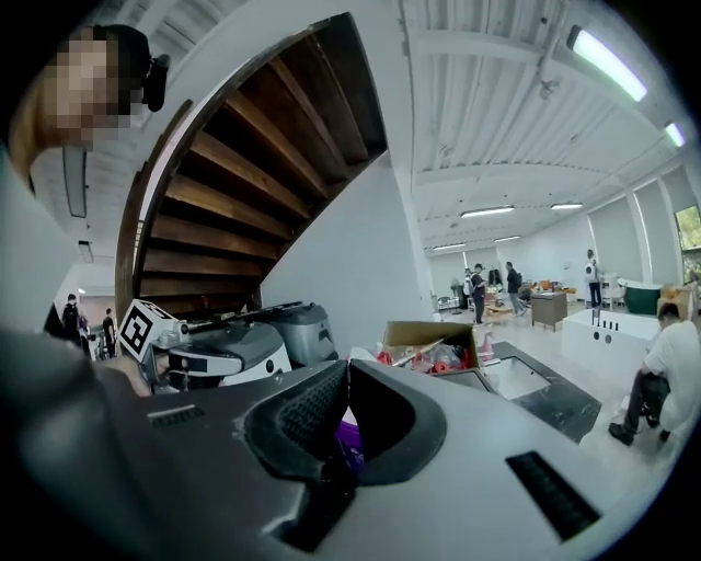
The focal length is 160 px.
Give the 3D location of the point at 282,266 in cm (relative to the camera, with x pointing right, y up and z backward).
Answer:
(-72.4, 14.1, -173.9)

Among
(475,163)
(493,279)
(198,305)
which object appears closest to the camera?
(198,305)

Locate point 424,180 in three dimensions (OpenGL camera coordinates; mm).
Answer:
(1020, 1329, -1897)

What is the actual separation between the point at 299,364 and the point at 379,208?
148.3 cm

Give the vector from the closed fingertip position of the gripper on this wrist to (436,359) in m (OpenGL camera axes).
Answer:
(0.496, -0.391, -0.691)

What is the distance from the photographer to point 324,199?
5.082 feet

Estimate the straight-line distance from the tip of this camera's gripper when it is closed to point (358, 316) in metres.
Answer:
1.476

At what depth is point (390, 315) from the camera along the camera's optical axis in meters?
1.480

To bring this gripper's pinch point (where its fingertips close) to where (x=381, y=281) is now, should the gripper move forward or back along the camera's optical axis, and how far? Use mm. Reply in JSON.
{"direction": "forward", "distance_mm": 1388}

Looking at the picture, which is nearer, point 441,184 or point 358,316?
point 358,316

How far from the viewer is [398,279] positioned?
1.461m

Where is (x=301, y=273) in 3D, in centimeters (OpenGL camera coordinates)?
(-48.1, 6.5, -168.0)

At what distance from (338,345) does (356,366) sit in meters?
1.633

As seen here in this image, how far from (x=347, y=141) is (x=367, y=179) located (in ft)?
1.416

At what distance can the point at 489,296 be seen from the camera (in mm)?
3720

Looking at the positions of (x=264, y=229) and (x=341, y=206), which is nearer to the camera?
(x=264, y=229)

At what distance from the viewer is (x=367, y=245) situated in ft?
4.992

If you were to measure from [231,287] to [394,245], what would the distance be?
68.55 inches

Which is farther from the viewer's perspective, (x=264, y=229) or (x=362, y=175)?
(x=362, y=175)

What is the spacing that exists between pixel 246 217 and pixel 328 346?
1195 mm

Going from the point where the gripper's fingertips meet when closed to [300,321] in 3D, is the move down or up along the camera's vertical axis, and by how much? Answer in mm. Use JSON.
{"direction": "down", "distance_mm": 234}

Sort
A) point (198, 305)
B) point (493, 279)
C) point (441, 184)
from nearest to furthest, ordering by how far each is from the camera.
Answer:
point (198, 305)
point (441, 184)
point (493, 279)

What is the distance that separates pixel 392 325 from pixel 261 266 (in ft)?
5.047

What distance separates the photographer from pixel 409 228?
144.2 cm

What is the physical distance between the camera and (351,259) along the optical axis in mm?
1556

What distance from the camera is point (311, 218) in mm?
1595

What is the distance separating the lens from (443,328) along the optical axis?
3.094 feet
